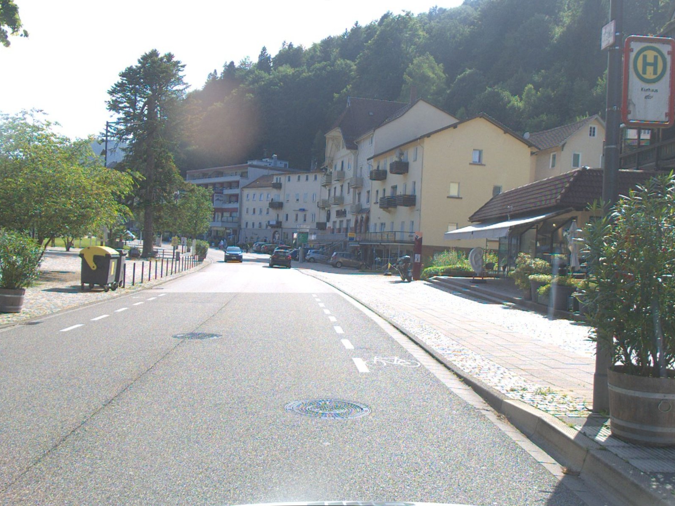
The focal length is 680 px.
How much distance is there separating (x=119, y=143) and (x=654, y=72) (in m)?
53.1

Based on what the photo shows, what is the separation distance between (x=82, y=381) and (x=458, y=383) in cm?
442

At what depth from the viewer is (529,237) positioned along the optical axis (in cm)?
3659

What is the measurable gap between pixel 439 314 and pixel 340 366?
26.9 ft

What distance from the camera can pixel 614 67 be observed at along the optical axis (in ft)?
20.2

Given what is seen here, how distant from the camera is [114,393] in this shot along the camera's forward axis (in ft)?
23.2

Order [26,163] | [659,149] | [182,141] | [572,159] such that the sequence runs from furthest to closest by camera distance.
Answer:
[572,159] > [182,141] > [659,149] > [26,163]

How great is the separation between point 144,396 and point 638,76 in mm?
5686

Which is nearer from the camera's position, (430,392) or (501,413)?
(501,413)

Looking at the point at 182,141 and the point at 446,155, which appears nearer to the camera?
the point at 182,141

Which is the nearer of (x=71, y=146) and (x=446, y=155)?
(x=71, y=146)

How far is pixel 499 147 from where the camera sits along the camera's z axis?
66.4 m

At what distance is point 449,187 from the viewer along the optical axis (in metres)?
65.4

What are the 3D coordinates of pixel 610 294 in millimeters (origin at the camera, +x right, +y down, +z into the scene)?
(2095, 300, 5268)

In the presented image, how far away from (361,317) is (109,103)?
47.2 metres

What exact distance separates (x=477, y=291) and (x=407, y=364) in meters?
17.5

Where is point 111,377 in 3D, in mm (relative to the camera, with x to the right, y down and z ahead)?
(-2689, 1407, 8052)

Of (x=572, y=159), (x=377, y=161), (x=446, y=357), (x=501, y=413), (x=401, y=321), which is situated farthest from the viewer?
(x=377, y=161)

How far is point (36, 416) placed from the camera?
243 inches

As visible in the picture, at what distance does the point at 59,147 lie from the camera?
92.0ft

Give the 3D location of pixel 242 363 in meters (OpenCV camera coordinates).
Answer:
(-1.28, 1.42, 9.19)

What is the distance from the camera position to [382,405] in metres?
6.85

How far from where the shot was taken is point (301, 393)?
735cm
